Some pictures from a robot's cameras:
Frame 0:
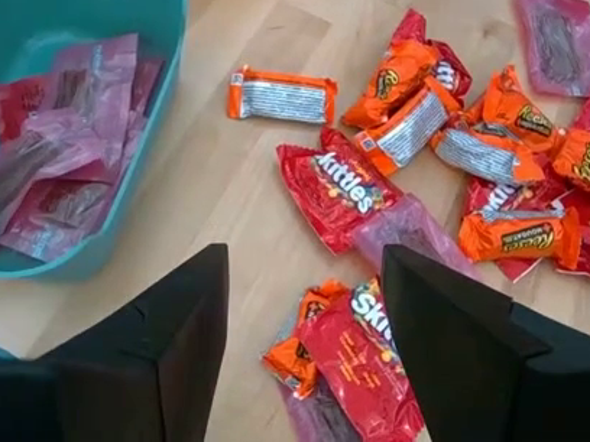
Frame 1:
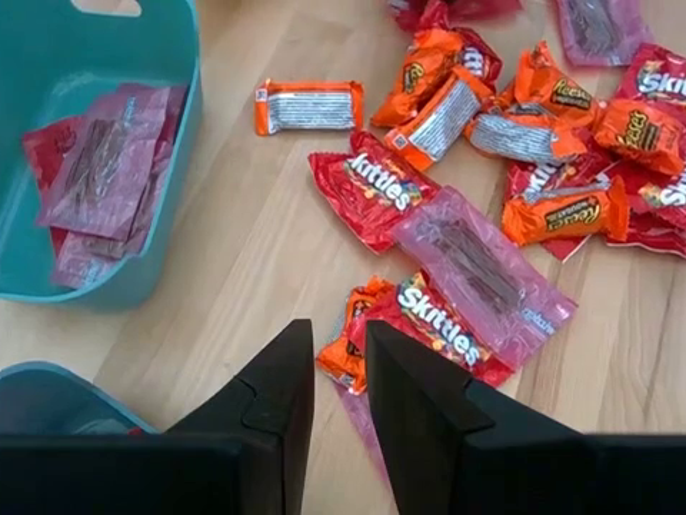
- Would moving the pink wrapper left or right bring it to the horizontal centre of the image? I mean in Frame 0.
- Left.
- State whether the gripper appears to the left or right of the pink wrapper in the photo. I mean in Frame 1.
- Left.
